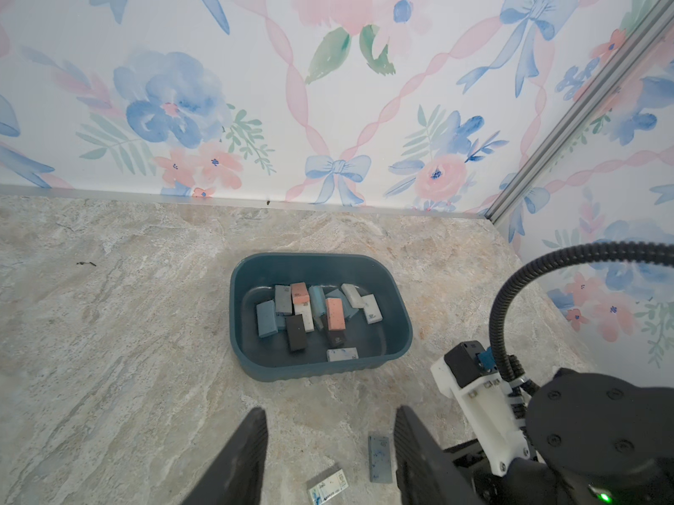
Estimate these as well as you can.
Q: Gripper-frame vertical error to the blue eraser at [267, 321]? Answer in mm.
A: down: 159 millimeters
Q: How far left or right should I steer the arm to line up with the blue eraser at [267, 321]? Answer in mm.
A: left: 89 millimeters
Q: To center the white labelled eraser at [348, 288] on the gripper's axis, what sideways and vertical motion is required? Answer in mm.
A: right: 26 millimeters / down: 170 millimeters
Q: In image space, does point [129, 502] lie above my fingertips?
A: no
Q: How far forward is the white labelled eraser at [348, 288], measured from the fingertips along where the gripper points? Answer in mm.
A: 337 millimeters
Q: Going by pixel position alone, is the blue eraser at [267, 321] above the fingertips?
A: yes
